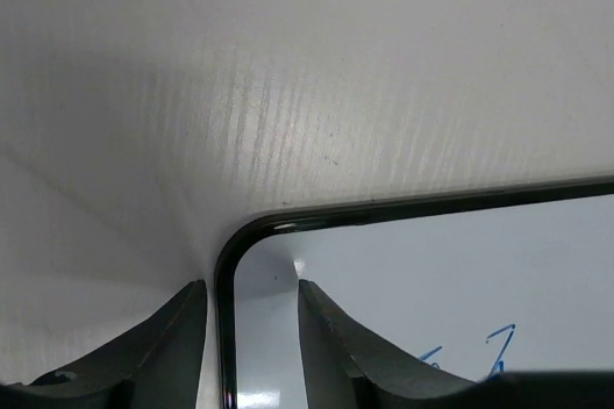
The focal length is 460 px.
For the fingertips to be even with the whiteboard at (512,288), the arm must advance 2.3 cm.
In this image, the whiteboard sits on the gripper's right.
